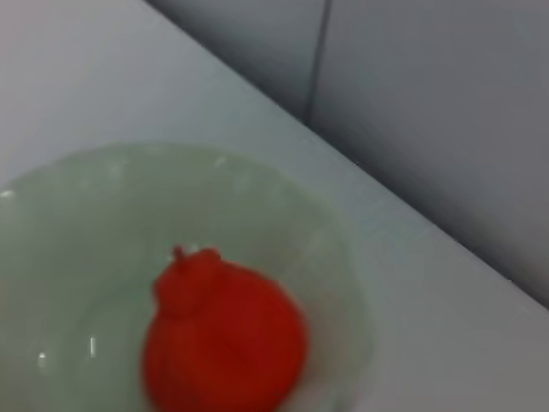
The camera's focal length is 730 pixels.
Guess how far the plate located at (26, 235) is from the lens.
~16.3 in.
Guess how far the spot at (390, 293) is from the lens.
~17.6 in.
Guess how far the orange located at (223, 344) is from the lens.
~13.7 in.
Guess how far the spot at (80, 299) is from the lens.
~16.4 in.
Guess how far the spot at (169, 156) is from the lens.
~18.8 in.
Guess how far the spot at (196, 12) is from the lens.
~23.6 in.
